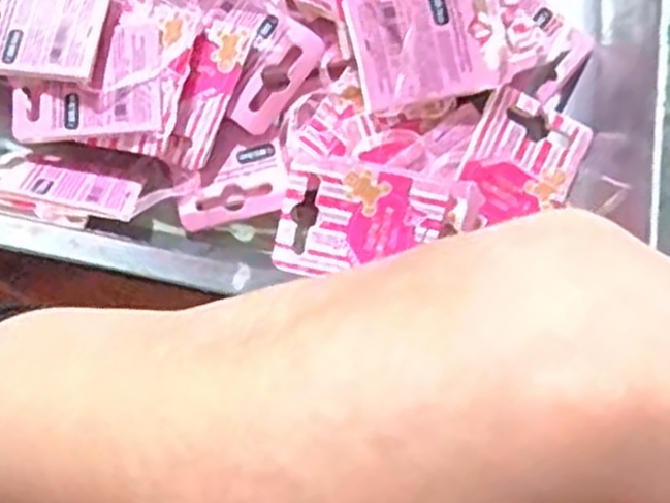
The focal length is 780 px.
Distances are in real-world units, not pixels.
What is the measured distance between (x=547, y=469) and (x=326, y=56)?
0.241 metres

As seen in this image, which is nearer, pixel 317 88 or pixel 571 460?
pixel 571 460

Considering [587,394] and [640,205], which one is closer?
[587,394]

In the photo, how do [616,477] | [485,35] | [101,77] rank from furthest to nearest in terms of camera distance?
1. [485,35]
2. [101,77]
3. [616,477]

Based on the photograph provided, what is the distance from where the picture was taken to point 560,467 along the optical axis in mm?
100

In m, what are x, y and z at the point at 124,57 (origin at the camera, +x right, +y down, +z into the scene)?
(-0.082, -0.076, 0.296)

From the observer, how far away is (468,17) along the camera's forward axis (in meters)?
0.324

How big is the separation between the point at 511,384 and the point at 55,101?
24.1 cm

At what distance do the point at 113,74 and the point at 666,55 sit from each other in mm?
205

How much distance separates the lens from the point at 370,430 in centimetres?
10.9

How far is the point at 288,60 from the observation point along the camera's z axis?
31.3 cm

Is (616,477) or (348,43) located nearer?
(616,477)

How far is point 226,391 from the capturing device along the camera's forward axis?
125mm

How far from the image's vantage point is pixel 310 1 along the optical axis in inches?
12.41

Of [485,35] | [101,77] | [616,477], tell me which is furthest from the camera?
[485,35]

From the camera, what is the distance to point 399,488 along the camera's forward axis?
0.106 metres

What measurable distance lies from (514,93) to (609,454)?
250mm

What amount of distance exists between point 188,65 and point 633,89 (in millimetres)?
171

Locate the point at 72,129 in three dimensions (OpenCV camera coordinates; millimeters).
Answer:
(-101, -48, 290)

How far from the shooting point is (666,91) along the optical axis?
1.041 feet

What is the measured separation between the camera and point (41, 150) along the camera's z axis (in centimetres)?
30.1

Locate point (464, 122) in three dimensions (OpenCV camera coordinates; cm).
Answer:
(4.8, -5.1, 33.0)

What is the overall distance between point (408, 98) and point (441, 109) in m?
0.018
